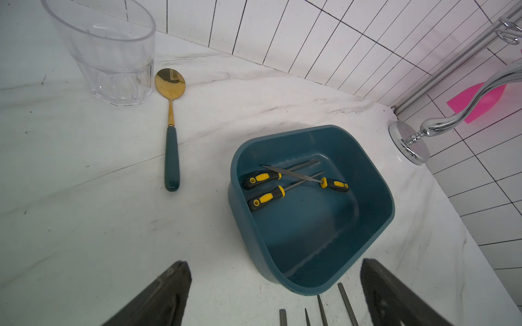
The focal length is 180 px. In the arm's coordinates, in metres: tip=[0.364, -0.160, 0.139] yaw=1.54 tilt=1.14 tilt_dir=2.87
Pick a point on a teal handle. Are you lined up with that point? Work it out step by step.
Teal handle: at (171, 147)
Going straight down, the gripper lands at: (214, 283)
Gap right in the image ≈ -0.078 m
Gap up in the image ≈ 0.133 m
Image right, in the arm's axes = (cos(yaw), sin(yaw)) = (cos(1.54), sin(1.54)) = (0.031, 1.000)
Image up, in the arm's axes = (-sin(yaw), cos(yaw)) = (-1.000, 0.031)
Move = gap right × image right + gap up × image up = -0.078 × (0.031, 1.000) + 0.133 × (-1.000, 0.031) = (-0.135, -0.074) m
Goal = tip + move = (0.364, -0.160) + (-0.135, -0.074) = (0.229, -0.234) m
Distance to move = √((-0.135)² + (-0.074)²) = 0.154 m
Lined up (within 0.02 m)? 0.154 ≥ 0.02, so no
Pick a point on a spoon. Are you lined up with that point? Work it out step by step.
Spoon: at (169, 80)
Going straight down, the gripper lands at: (214, 283)
Gap right in the image ≈ -0.109 m
Gap up in the image ≈ 0.232 m
Image right, in the arm's axes = (cos(yaw), sin(yaw)) = (cos(1.54), sin(1.54)) = (0.031, 1.000)
Image up, in the arm's axes = (-sin(yaw), cos(yaw)) = (-1.000, 0.031)
Move = gap right × image right + gap up × image up = -0.109 × (0.031, 1.000) + 0.232 × (-1.000, 0.031) = (-0.235, -0.102) m
Goal = tip + move = (0.364, -0.160) + (-0.235, -0.102) = (0.129, -0.262) m
Distance to move = √((-0.235)² + (-0.102)²) = 0.256 m
Lined up (within 0.02 m)? 0.256 ≥ 0.02, so no
